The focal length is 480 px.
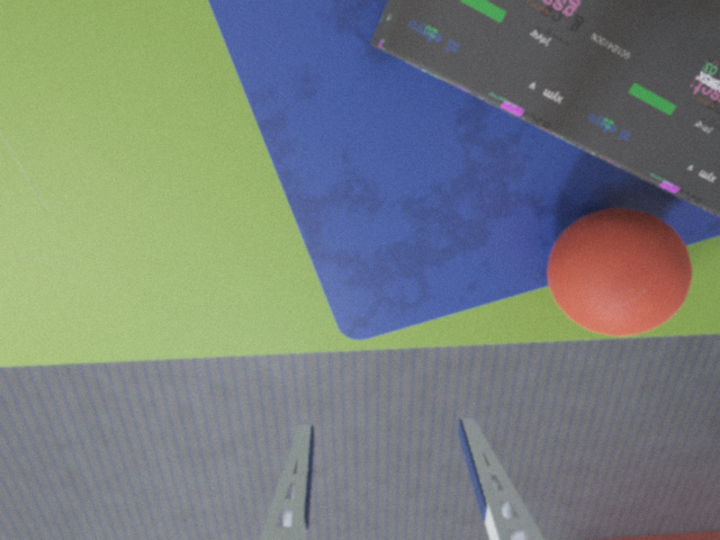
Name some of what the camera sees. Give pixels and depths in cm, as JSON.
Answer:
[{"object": "box", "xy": [578, 79], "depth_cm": 15.3}, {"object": "ball", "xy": [620, 271], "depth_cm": 19.0}]

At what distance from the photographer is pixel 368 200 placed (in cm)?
22.3

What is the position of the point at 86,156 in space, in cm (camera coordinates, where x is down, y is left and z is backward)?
(-4.9, 11.8, -20.7)

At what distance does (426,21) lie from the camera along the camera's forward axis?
0.143 metres

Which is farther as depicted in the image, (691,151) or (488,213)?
(488,213)

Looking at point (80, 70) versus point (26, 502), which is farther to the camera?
point (26, 502)

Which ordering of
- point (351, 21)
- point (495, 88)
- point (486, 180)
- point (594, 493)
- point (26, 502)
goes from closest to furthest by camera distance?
1. point (495, 88)
2. point (351, 21)
3. point (486, 180)
4. point (26, 502)
5. point (594, 493)

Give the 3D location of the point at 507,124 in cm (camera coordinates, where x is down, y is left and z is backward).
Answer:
(-6.4, -6.5, -21.2)

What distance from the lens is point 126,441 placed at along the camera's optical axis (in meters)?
1.247

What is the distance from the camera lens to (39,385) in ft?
3.778

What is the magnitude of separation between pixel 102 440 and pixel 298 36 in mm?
1338

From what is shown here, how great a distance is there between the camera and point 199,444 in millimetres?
1267

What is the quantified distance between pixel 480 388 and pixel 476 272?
107.3 cm

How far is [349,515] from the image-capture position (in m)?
1.428

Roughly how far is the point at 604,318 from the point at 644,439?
143.3 cm

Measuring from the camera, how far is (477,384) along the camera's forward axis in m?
1.234

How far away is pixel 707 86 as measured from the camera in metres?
0.156

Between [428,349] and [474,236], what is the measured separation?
97.0cm
